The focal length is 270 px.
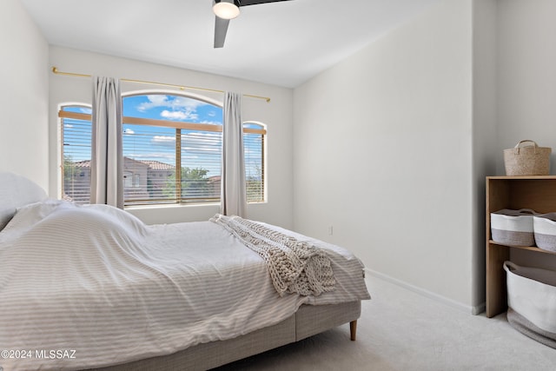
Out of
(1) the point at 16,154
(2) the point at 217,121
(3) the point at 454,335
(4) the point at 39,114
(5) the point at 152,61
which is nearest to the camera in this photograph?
(3) the point at 454,335

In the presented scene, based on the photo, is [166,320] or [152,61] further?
[152,61]

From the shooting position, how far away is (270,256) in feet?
5.25

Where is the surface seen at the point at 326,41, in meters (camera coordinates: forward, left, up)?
(2.96, -0.53, 1.58)

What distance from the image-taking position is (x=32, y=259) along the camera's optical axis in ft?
4.11

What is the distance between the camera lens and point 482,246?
7.32ft

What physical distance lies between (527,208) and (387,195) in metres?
1.11

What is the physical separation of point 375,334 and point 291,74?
3.34 metres

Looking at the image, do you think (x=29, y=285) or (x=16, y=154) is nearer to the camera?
(x=29, y=285)

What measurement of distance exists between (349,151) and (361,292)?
2.02 metres

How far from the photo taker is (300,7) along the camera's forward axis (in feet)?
7.79

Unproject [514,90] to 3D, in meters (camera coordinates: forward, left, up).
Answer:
(2.20, -1.93, 0.77)

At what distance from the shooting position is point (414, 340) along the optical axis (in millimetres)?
1811

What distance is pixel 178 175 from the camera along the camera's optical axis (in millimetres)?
3834

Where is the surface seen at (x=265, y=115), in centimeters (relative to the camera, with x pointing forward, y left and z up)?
(428, 20, 112)

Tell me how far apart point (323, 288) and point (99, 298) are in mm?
1135

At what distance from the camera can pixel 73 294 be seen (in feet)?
3.66

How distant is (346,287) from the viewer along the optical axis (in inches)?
66.9

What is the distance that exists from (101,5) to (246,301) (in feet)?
9.01

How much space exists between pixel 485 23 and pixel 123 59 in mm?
3785

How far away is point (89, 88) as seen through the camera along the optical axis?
3197 millimetres

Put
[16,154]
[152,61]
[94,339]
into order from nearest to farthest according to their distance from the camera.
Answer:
1. [94,339]
2. [16,154]
3. [152,61]

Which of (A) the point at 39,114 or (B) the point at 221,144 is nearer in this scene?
(A) the point at 39,114
